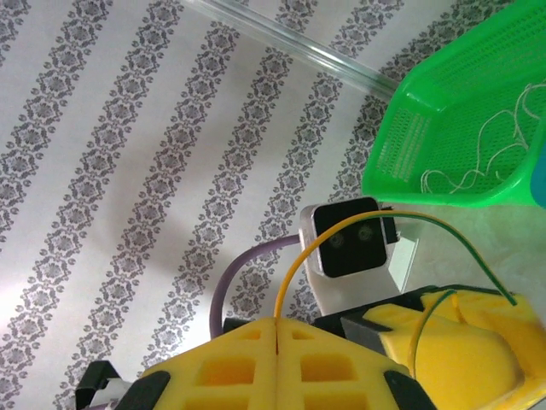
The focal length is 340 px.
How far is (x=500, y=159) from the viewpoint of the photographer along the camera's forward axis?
46.2 centimetres

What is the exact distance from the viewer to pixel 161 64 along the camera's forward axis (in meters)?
0.730

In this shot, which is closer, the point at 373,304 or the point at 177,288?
the point at 373,304

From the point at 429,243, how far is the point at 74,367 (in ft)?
2.391

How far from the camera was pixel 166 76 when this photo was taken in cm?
73.1

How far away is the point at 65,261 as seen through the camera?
0.680m

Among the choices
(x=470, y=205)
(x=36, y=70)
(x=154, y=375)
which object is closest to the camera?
(x=154, y=375)

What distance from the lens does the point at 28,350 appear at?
66.4cm

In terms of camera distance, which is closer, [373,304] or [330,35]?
[373,304]

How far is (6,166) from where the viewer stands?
26.04 inches

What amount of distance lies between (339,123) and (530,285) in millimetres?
547

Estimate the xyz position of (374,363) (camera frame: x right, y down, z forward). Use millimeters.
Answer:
(20, 31, 66)

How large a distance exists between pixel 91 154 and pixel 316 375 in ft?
2.462

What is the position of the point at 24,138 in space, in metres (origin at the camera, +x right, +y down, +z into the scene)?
(-0.502, -0.141, 0.669)

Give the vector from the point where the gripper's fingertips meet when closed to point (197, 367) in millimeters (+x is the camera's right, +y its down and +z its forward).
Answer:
(-16, -4, -28)

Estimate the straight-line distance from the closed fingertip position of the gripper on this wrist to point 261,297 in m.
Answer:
0.689

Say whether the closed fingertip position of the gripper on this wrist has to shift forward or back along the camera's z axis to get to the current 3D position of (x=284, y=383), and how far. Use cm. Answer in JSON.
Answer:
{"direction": "back", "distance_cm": 3.3}

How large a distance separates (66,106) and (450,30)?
0.764 metres

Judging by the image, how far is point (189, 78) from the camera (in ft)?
2.433

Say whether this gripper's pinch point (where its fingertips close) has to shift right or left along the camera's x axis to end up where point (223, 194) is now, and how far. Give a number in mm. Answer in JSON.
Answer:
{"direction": "left", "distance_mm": 111}

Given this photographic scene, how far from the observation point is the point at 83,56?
69.6 cm

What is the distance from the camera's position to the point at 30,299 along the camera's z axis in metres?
0.666

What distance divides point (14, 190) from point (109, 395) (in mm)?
548

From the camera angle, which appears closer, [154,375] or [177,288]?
[154,375]

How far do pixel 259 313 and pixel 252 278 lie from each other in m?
0.080

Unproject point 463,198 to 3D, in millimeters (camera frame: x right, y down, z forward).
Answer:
(212, -11, 371)

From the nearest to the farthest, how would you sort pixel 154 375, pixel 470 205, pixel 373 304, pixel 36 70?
1. pixel 154 375
2. pixel 373 304
3. pixel 470 205
4. pixel 36 70
